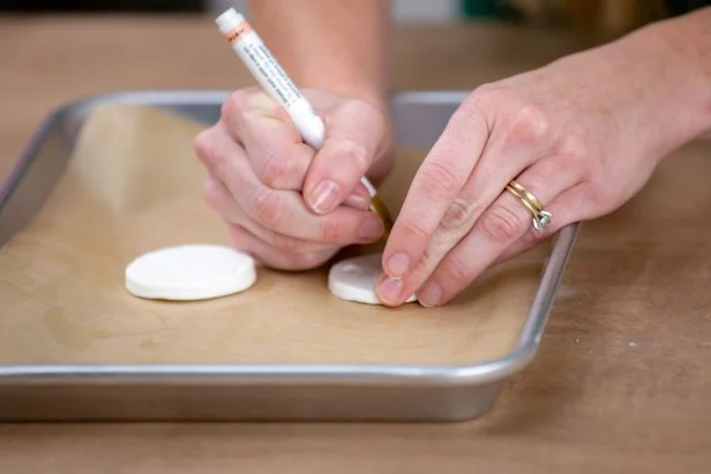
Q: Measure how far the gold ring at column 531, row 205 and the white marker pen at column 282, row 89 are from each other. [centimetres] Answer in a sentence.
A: A string stretched from the gold ring at column 531, row 205 to the white marker pen at column 282, row 89 would measure 12.1 centimetres.
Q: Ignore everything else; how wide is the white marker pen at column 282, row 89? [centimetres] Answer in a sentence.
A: From the image, the width of the white marker pen at column 282, row 89 is estimated at 1.1 centimetres.
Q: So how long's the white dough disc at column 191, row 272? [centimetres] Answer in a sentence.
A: The length of the white dough disc at column 191, row 272 is about 5.8 centimetres.
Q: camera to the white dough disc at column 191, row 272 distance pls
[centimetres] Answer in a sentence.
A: The camera sees the white dough disc at column 191, row 272 at a depth of 83.1 centimetres.
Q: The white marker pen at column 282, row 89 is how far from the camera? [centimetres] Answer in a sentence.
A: From the lens, the white marker pen at column 282, row 89 is about 81.8 centimetres away.
